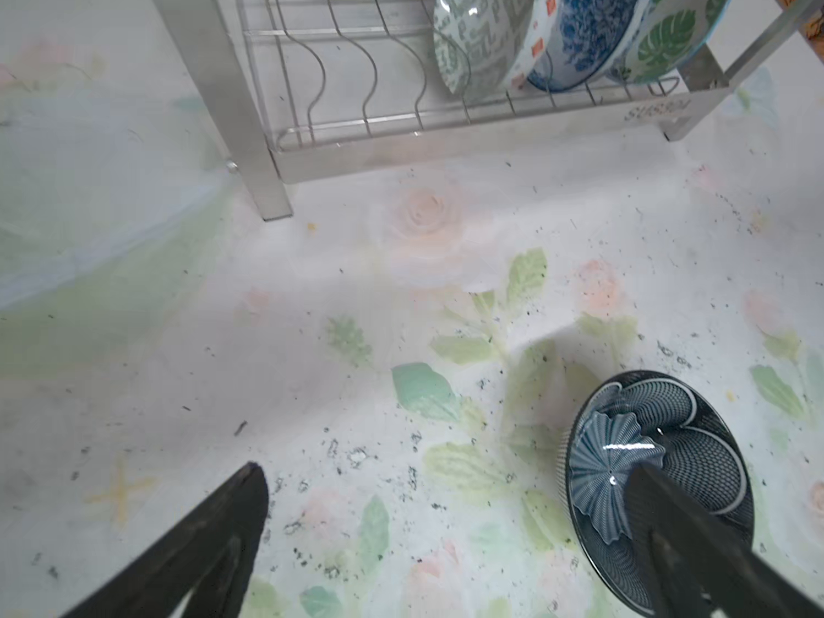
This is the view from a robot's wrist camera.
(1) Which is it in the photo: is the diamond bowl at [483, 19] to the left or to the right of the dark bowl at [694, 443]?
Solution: Left.
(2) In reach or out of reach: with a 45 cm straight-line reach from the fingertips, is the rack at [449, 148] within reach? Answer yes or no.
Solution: Yes.
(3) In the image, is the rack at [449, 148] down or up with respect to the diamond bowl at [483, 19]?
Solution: Down.
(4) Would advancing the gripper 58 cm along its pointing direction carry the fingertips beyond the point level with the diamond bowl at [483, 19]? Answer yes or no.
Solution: Yes.
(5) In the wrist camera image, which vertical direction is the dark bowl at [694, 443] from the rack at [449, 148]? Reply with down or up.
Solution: Down.
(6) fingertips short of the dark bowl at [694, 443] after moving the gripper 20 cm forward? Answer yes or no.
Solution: No.
